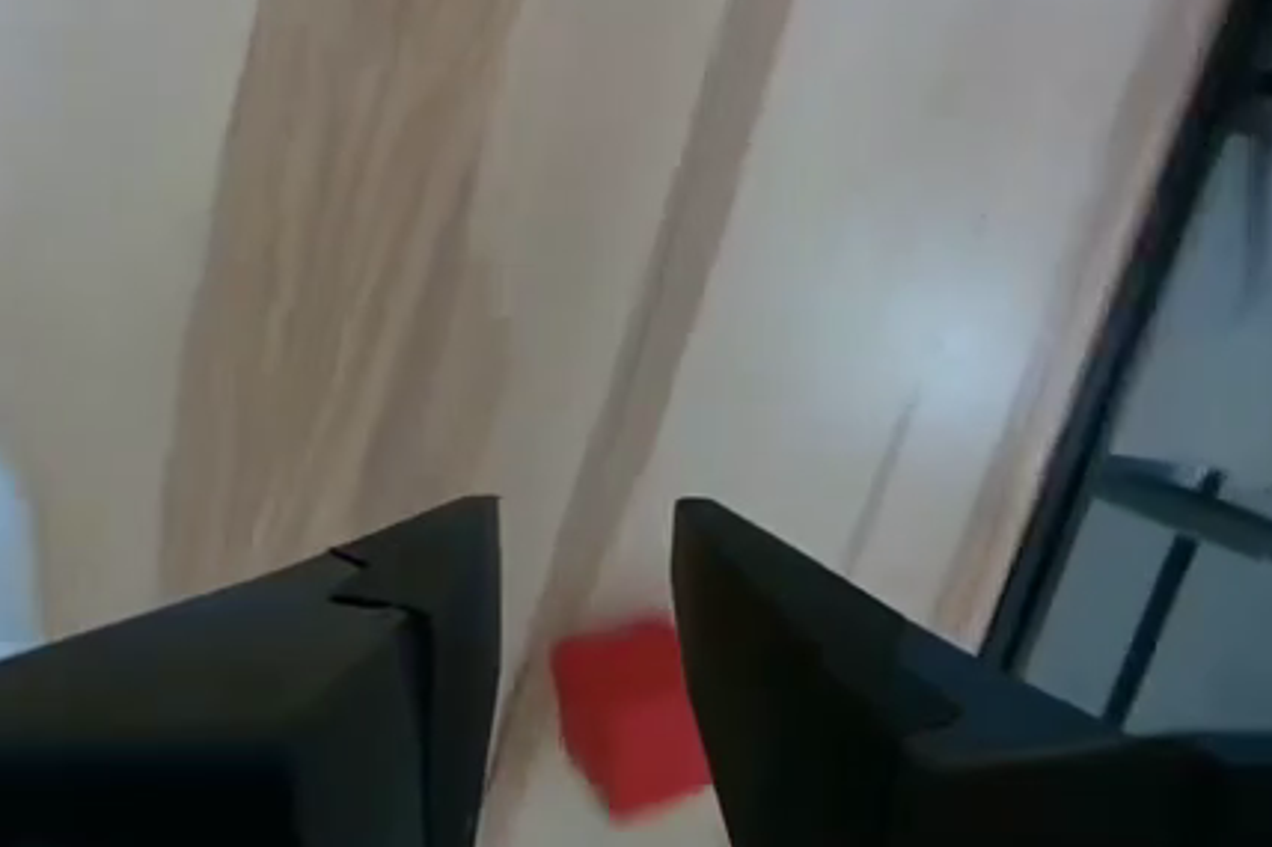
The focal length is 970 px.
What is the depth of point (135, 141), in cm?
17.0
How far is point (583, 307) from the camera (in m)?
0.210
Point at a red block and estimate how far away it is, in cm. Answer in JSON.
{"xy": [631, 741], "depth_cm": 21.0}
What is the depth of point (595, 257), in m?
0.209
